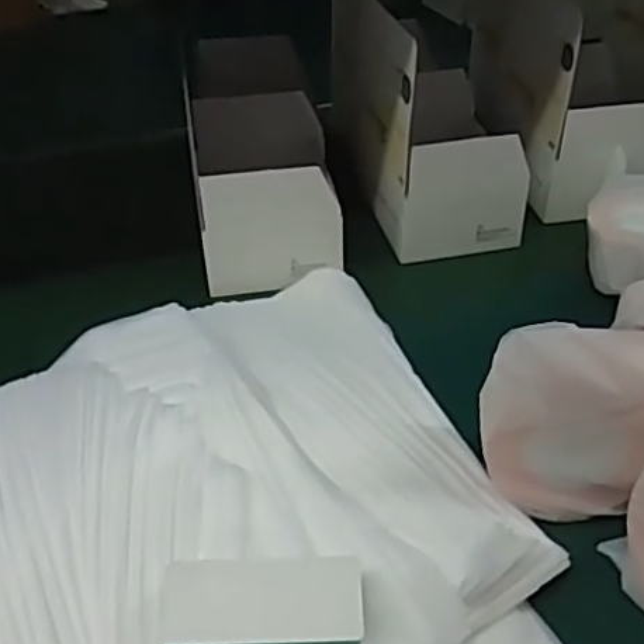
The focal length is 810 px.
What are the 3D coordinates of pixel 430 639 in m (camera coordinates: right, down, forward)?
(0.052, 0.152, 0.391)

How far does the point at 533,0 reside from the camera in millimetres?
720

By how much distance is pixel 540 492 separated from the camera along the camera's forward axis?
0.49 m

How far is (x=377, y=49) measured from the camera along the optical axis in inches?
27.85

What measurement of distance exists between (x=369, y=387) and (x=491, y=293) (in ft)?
0.93

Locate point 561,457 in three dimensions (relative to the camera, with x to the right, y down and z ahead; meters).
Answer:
(0.143, 0.081, 0.480)

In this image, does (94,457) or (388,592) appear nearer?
(388,592)

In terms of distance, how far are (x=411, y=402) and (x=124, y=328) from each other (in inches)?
8.00

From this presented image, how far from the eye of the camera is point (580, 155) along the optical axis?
727mm

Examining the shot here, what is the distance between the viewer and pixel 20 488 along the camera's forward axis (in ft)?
1.53

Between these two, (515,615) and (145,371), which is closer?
(515,615)

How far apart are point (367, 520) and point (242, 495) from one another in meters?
0.07

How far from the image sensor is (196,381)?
0.51 meters

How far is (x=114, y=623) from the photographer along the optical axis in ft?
1.29

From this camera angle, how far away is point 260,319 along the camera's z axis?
0.59 meters

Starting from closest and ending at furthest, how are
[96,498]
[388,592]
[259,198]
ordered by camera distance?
[388,592], [96,498], [259,198]

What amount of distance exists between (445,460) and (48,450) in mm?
239

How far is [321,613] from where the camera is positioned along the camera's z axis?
1.227 feet

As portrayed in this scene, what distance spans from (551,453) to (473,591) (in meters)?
0.11

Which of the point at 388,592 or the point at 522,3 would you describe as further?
the point at 522,3

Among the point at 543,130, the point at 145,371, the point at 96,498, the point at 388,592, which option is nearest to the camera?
the point at 388,592

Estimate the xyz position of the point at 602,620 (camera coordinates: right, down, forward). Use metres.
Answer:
(0.156, 0.166, 0.449)

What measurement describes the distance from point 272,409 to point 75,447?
0.379 feet
